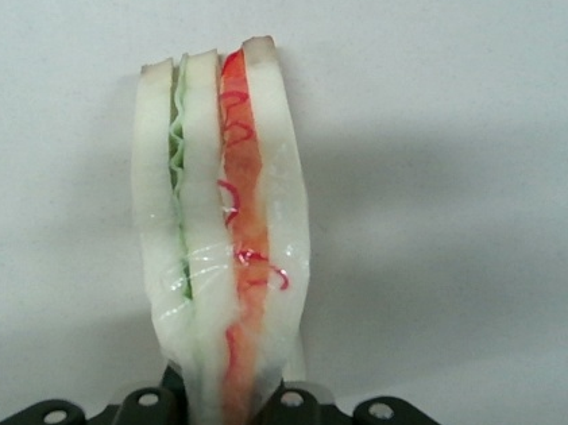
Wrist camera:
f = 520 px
Query: Estimate, in the real 3D scene, the distance from the tray at (480, 62) to the sandwich at (223, 266). Give it in mm. Format: JSON
Result: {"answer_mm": 137}
Query: Find the distance between the point at (321, 132) and the point at (499, 367). Give it in mm. Format: JSON
Result: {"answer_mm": 132}
Query: The sandwich at (223, 266) or the point at (134, 371), farther from camera? Format: JSON
Result: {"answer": "point at (134, 371)"}
Query: Say how far the point at (266, 238) is from the point at (49, 306). Give it in mm. Format: JSON
Result: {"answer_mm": 121}
Query: Give me the range from the camera to the tray at (480, 62). Give it in mm. Format: JSON
Result: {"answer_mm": 202}
Query: For this image, determine the depth of the point at (266, 238). Give it in mm. Format: JSON
Result: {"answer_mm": 132}
